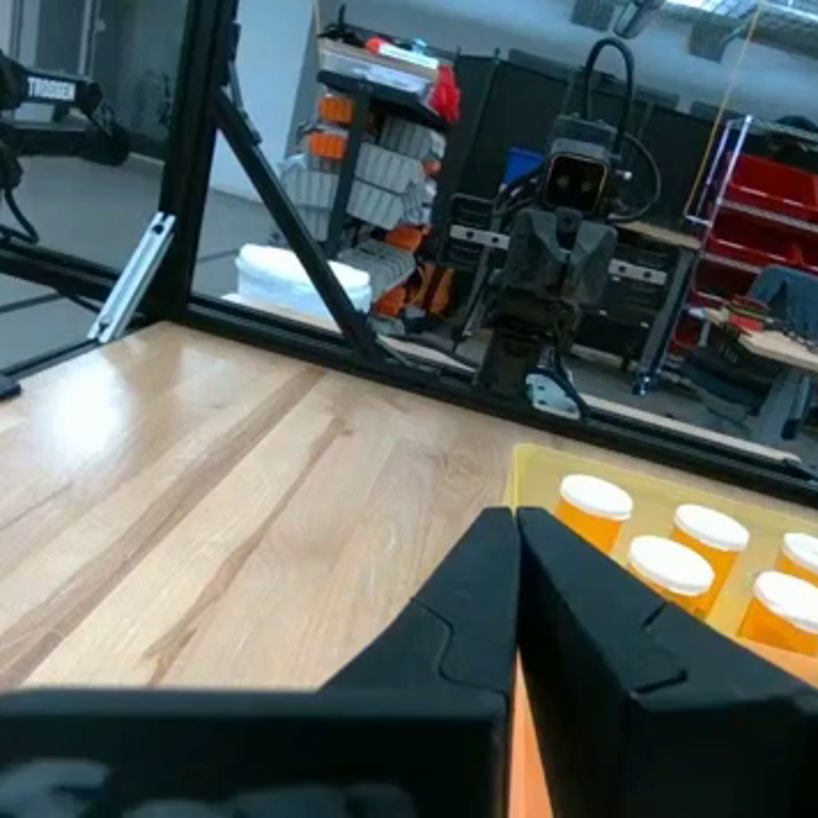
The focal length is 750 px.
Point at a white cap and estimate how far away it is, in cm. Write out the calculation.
Pixel: (672, 566)
Endpoints: (631, 547), (711, 583)
Apparent size = sqrt((711 - 631)^2 + (583 - 547)^2) = 88 px
True size ≈ 4.4 cm
Depth = focal length * true size / apparent size = 750 * 4.4 / 88 = 37.5 cm
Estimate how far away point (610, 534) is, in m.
0.442
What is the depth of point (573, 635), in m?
0.072
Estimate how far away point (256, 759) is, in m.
0.036
